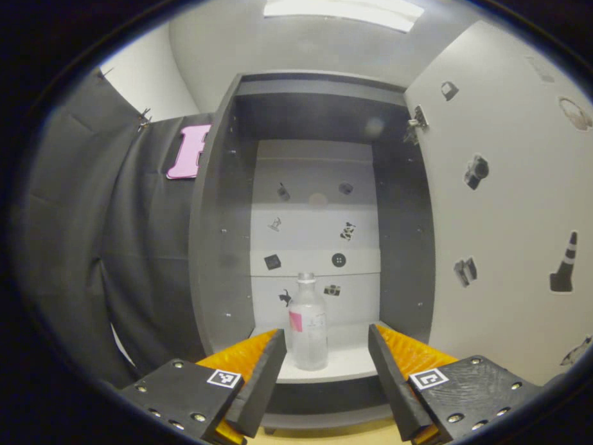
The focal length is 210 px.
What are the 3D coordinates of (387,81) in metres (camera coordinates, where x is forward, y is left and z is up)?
(0.327, -0.188, 0.370)

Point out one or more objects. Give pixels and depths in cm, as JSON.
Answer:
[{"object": "white shelf", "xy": [341, 369], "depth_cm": 26.8}, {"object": "grey cabinet", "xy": [219, 250], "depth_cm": 31.2}, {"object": "bottle", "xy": [308, 321], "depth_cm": 27.6}]

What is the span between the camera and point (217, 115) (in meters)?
0.281

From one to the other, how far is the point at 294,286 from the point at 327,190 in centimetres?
32.1

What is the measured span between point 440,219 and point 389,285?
282mm

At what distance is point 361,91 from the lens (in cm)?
33.7

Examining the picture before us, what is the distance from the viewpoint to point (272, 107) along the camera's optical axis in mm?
392

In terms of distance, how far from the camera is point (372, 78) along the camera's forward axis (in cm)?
32.7

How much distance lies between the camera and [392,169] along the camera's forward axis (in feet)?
1.489

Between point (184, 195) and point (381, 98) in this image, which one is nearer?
point (381, 98)

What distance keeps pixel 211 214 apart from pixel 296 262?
1.029 feet

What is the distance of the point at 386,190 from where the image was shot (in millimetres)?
496

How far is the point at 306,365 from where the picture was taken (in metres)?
0.274

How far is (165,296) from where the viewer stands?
634mm

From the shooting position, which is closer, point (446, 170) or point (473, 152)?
point (473, 152)

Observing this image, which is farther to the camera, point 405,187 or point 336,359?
point 405,187

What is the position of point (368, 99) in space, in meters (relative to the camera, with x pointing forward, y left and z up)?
(0.335, -0.136, 0.292)

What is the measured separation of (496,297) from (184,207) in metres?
0.910
